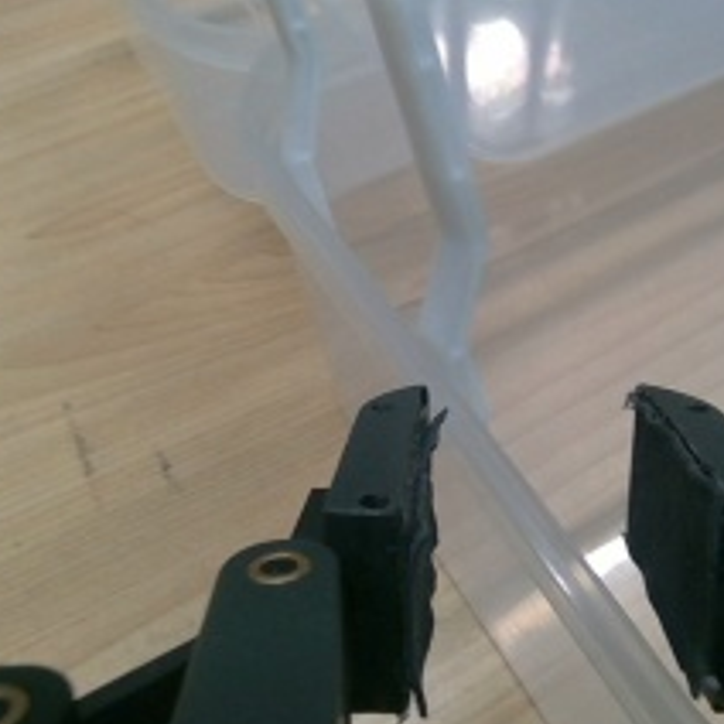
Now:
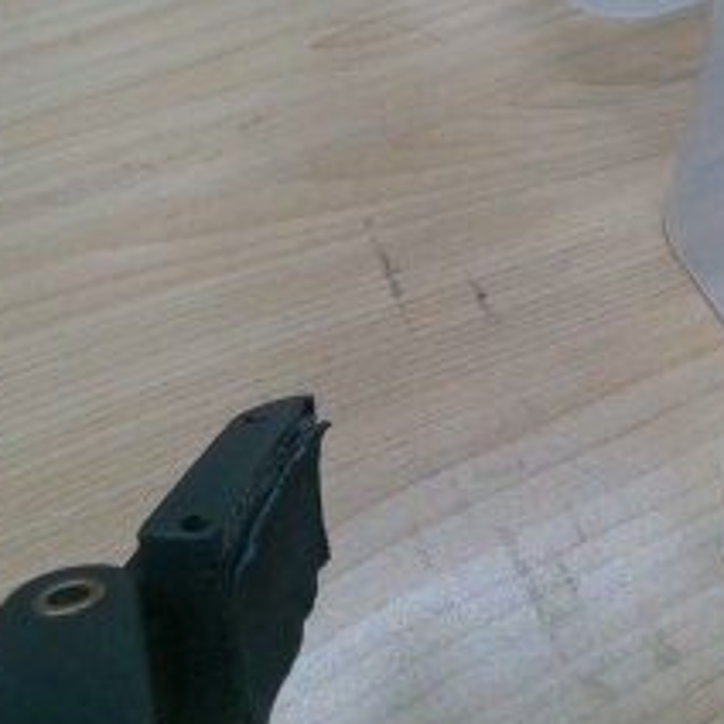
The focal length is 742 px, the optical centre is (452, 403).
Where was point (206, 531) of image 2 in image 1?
on the gripper
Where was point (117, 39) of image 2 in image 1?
out of view
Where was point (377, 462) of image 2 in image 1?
[57, 640]
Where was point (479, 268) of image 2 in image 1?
[166, 439]
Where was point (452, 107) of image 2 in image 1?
[152, 287]
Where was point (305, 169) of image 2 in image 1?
[10, 357]
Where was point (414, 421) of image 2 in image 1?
[96, 595]
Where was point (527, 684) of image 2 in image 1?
out of view
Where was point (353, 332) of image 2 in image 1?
[44, 515]
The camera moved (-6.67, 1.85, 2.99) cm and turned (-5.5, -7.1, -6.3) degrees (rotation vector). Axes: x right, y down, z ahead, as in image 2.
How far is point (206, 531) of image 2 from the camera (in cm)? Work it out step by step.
Same point in image 1: it moves with the camera, so can't triangulate
Depth by eye: about 6.9 cm
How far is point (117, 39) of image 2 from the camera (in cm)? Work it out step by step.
Same point in image 1: out of view, so can't triangulate
Depth by eye: about 25.7 cm
